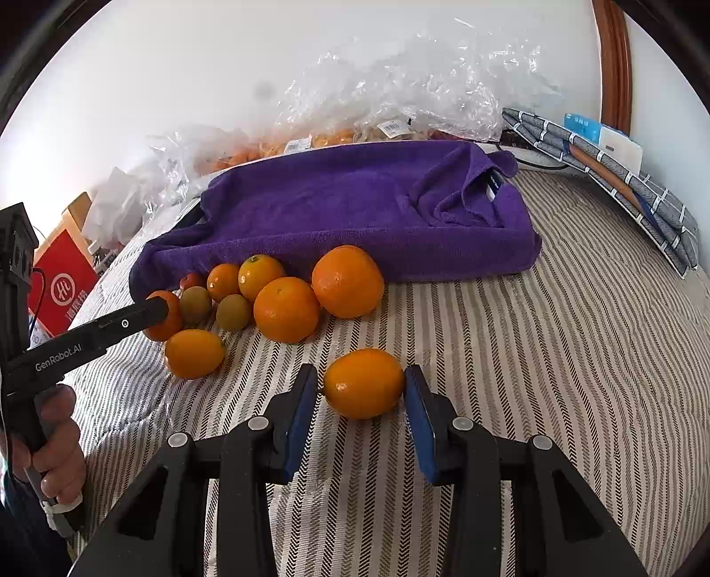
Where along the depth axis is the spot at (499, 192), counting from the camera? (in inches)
The spot at (499, 192) lies at roughly 7.7in from the camera.

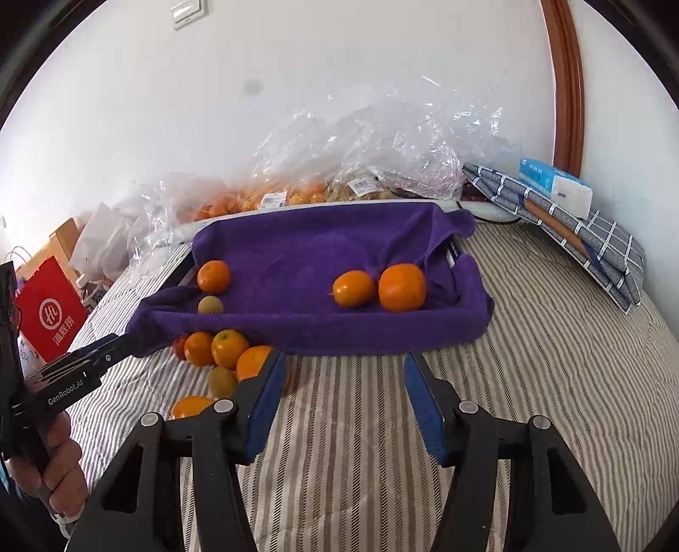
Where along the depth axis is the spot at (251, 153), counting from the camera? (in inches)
The spot at (251, 153) lies at roughly 17.8in from the camera.

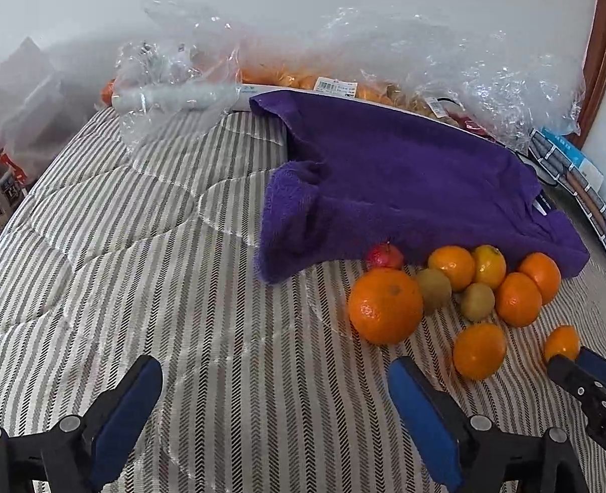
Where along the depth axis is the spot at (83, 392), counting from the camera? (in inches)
The spot at (83, 392) lies at roughly 4.3in from the camera.

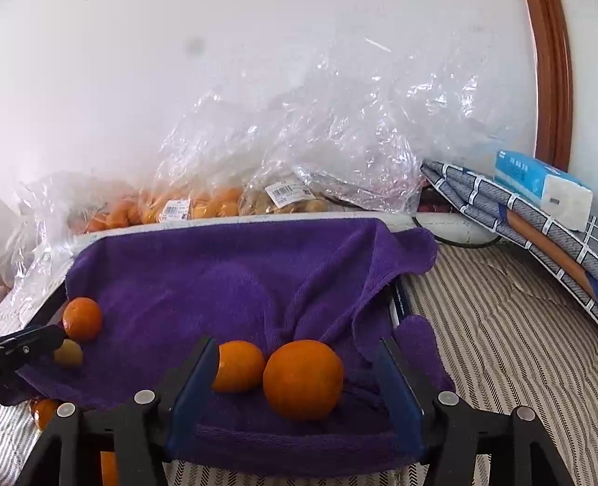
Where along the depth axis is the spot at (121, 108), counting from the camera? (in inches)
The spot at (121, 108) lies at roughly 15.3in from the camera.

